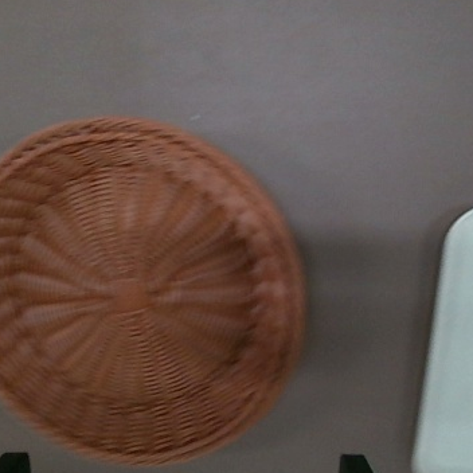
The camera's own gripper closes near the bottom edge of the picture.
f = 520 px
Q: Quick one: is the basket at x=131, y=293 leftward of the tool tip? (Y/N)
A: Y
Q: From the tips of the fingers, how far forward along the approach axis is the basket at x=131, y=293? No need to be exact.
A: 30 cm
